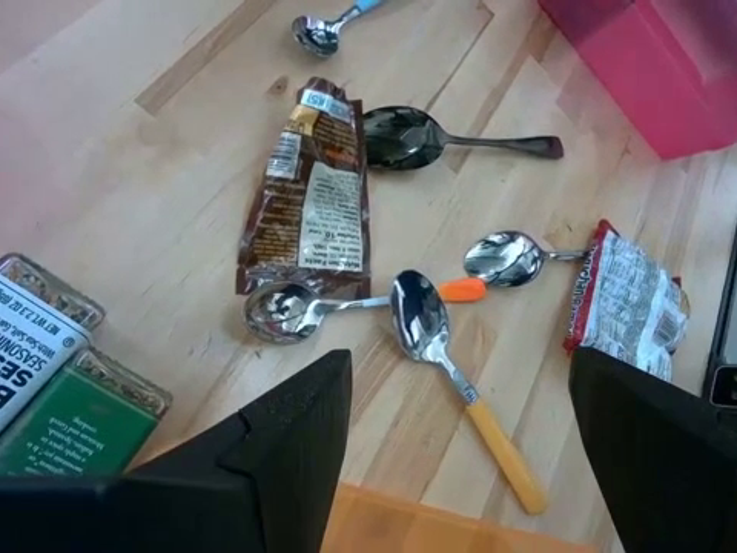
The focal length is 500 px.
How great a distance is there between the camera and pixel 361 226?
31.1 cm

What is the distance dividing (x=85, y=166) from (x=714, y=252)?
1.832 ft

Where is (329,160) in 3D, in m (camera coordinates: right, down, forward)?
(-0.022, -0.067, 0.291)

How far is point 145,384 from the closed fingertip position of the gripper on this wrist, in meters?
0.159

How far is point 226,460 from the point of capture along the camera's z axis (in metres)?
0.063

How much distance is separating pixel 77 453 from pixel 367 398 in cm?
14.8

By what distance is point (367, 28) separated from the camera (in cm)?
35.0

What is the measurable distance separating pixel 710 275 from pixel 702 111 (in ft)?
0.560

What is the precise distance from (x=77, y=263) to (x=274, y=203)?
0.319 ft

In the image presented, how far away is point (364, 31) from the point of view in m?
0.348

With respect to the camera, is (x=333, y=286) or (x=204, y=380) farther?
(x=333, y=286)

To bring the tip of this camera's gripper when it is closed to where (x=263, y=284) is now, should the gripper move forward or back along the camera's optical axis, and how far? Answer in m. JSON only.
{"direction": "forward", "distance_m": 0.156}

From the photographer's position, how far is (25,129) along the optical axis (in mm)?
251

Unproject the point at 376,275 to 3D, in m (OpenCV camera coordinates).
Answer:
(0.006, -0.001, 0.316)

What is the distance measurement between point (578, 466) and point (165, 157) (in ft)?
1.127

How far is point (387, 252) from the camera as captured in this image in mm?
322

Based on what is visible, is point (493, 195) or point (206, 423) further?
point (493, 195)

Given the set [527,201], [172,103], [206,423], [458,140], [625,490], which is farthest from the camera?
[527,201]

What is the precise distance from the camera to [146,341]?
254 millimetres

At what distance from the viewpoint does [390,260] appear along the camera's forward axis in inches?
12.69

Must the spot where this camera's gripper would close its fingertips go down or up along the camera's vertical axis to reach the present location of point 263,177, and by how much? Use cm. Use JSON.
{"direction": "up", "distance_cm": 7.5}

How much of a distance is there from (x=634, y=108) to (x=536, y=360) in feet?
0.908

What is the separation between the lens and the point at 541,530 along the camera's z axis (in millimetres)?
331

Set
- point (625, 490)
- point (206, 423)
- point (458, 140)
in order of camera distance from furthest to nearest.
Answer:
point (458, 140), point (206, 423), point (625, 490)

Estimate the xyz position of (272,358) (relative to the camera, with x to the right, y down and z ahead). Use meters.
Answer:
(-0.051, 0.045, 0.278)

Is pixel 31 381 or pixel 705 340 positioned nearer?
pixel 31 381

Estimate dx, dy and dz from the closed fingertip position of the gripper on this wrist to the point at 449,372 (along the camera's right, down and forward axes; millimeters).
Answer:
(31, 42, 208)
